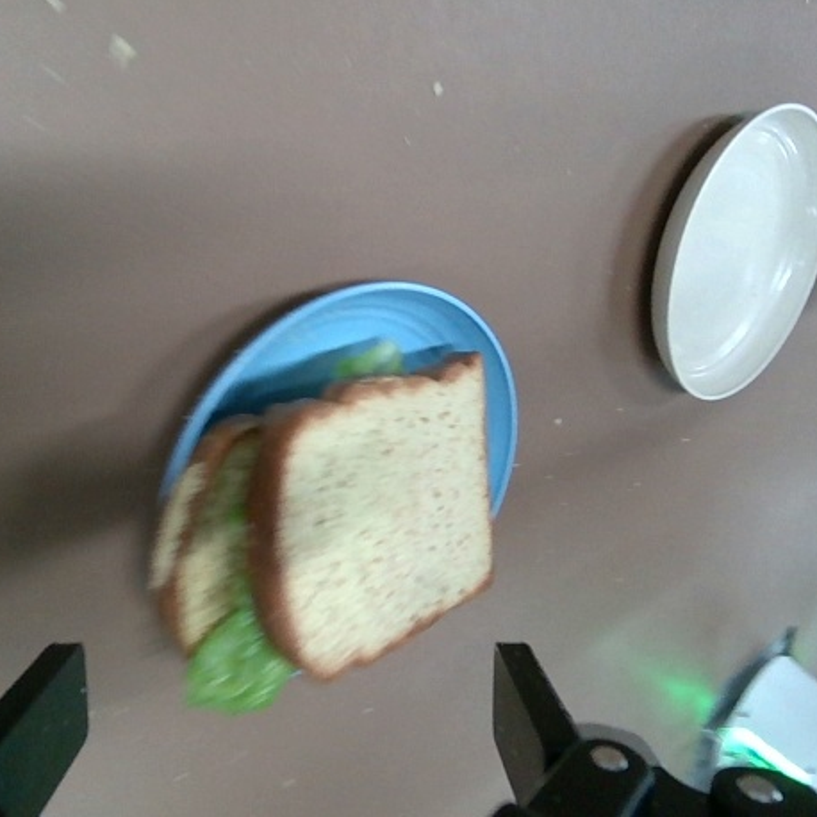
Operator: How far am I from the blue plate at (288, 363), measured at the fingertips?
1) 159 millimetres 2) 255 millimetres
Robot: 1
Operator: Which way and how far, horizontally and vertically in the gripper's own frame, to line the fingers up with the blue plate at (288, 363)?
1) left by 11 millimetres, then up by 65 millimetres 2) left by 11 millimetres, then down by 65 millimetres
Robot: 1
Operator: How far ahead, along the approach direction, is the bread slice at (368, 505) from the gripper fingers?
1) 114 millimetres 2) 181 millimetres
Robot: 1
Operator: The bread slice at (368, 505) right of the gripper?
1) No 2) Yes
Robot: 2
